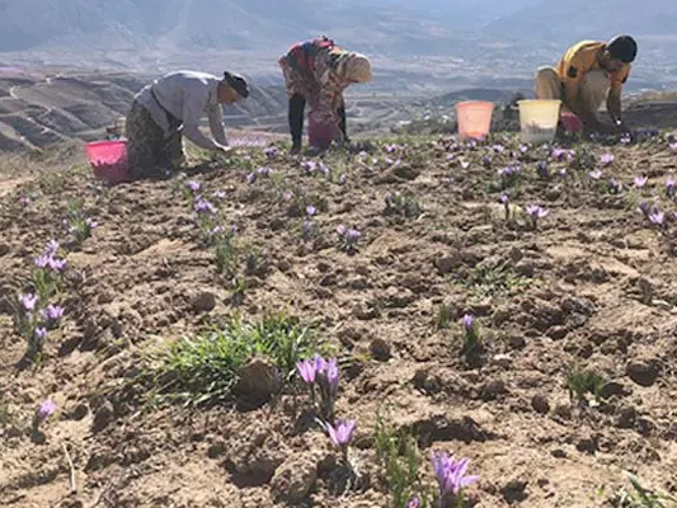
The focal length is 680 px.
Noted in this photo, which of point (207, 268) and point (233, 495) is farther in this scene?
point (207, 268)

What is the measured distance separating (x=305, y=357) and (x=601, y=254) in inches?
66.5

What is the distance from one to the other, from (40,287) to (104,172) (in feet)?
12.3

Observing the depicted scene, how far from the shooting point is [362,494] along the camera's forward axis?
1.86 m

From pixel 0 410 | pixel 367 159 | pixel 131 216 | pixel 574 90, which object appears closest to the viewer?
pixel 0 410

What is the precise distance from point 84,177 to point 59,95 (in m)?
65.2

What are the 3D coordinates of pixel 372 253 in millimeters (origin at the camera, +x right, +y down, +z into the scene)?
(188, -3, 3732)

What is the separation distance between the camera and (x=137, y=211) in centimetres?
543

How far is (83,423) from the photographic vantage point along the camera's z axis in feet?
8.16

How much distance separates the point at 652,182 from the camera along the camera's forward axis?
480 centimetres

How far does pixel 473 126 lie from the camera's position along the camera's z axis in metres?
8.79

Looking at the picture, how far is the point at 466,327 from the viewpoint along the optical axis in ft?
8.28

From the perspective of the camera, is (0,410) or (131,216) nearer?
(0,410)

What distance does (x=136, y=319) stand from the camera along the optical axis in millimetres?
3093

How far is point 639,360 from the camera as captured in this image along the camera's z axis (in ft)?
7.47

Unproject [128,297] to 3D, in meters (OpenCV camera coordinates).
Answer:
(-1.02, 0.21, 3.37)

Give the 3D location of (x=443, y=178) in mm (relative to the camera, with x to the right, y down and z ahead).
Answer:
(831, -595, 5363)

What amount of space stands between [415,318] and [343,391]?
0.62 metres

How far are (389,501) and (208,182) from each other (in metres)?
4.83

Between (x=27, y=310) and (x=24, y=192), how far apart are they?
14.4 ft

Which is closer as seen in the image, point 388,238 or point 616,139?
point 388,238

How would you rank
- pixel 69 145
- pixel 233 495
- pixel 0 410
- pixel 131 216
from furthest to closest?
pixel 69 145, pixel 131 216, pixel 0 410, pixel 233 495

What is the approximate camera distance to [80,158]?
13482mm
